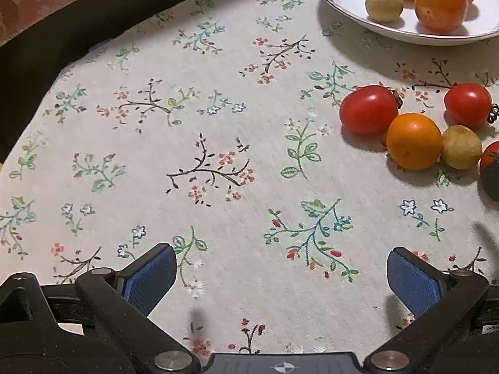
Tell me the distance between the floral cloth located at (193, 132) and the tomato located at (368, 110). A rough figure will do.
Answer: 11 centimetres
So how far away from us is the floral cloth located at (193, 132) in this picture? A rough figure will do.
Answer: 24 centimetres
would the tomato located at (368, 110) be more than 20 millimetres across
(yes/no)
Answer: yes
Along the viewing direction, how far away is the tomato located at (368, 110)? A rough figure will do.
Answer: 20 centimetres
